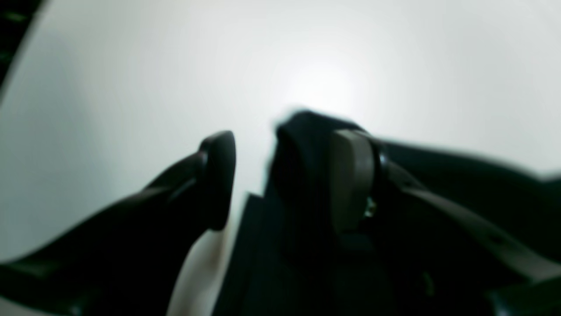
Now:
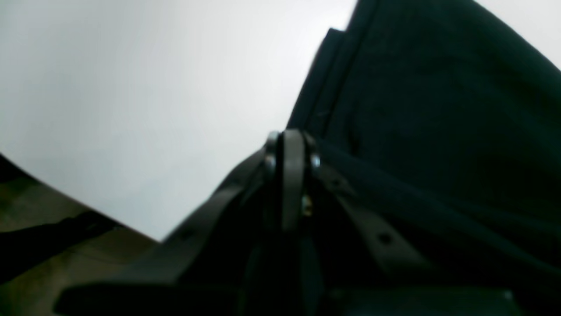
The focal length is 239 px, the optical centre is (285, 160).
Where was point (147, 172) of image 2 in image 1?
out of view
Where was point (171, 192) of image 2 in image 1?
out of view
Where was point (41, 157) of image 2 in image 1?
out of view
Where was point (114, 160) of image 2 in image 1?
out of view
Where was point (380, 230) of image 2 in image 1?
on the gripper
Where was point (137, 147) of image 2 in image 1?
out of view
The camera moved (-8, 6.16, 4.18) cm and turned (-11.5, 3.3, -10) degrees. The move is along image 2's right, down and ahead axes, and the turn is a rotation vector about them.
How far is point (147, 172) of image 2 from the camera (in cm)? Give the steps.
In image 1: out of view, so can't triangulate
Depth by eye ≈ 13.4 cm
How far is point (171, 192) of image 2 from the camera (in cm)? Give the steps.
In image 1: out of view, so can't triangulate
Depth by eye ≈ 13.4 cm
